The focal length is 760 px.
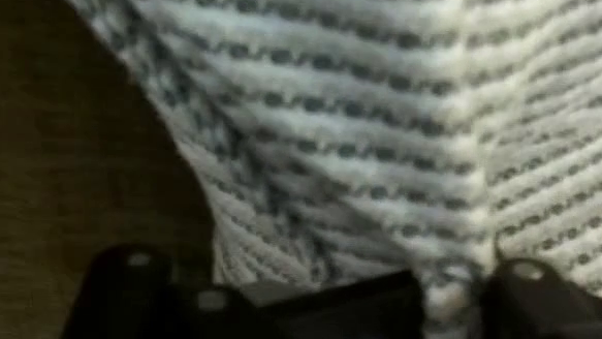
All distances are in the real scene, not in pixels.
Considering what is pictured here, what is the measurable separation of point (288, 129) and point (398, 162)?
2.0cm

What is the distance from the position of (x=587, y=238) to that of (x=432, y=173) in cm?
5.4

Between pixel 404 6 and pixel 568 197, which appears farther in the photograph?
pixel 568 197

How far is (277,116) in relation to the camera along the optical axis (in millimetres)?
134

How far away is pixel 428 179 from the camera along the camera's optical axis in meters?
0.136

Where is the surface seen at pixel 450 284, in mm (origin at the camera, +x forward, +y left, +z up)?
(124, -24, -19)

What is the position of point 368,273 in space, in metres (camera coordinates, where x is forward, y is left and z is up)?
(0.155, -0.014, -0.021)

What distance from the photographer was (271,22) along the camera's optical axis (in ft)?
0.411

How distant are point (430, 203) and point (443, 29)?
3.5 cm

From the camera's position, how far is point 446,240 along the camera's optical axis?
13.3 centimetres

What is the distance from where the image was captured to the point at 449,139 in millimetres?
130

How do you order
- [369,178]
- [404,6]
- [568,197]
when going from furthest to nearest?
[568,197] → [369,178] → [404,6]

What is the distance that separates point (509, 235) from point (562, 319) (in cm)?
5.2

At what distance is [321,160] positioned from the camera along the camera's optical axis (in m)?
0.137

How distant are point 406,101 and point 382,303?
0.034 m

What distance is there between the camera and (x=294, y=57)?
0.128 m

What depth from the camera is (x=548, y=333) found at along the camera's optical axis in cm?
10.7

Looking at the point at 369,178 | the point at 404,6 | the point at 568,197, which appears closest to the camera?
the point at 404,6

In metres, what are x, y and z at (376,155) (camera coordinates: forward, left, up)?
(0.136, -0.013, 0.003)

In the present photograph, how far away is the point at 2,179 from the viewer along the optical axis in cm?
25.0

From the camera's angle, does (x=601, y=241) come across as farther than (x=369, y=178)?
Yes
